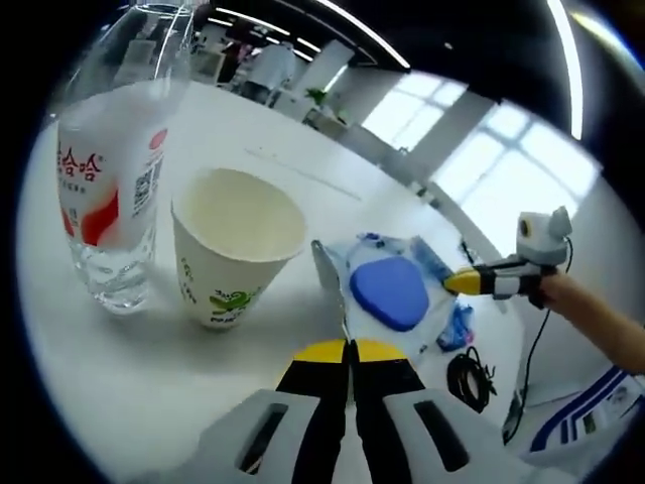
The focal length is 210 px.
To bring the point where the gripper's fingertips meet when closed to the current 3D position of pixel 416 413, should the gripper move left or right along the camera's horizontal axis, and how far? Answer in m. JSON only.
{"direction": "right", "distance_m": 0.025}

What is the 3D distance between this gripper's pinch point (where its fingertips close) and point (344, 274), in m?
0.06

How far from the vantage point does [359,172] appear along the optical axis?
714 mm

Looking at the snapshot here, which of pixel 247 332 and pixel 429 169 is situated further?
pixel 429 169

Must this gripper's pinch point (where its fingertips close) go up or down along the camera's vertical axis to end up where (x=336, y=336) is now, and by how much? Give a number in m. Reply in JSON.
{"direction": "down", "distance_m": 0.027}

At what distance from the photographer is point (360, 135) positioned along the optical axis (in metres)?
2.08

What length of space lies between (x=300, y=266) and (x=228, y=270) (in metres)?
0.14

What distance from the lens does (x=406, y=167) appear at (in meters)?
2.33

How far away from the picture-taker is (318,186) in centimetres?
39.7

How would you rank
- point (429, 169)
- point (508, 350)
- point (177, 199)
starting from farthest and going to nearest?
point (429, 169)
point (508, 350)
point (177, 199)

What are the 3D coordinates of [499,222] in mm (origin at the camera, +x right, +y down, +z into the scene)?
(1724, -277, 1891)

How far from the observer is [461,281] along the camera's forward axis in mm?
234

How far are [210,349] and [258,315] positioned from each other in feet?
0.16

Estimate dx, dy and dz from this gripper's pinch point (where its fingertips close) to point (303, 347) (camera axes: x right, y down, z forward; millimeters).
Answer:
(-27, 26, 24)

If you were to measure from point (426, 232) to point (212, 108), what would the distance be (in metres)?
0.77

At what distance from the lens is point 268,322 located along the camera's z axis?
14.6cm

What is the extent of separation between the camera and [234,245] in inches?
4.87

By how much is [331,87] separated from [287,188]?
5.84 m

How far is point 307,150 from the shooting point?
53.9 centimetres

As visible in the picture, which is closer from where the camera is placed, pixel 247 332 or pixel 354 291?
pixel 247 332

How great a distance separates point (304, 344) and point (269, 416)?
0.347ft

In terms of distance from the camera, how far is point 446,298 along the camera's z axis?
24.5cm

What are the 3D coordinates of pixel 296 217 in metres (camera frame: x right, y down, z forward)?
(-0.026, -0.017, 0.119)

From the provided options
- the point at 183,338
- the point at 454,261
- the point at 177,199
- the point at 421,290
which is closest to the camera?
the point at 177,199

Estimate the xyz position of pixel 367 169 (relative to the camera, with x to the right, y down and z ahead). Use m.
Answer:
(0.104, -0.333, 0.873)

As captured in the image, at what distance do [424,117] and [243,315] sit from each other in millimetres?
3783
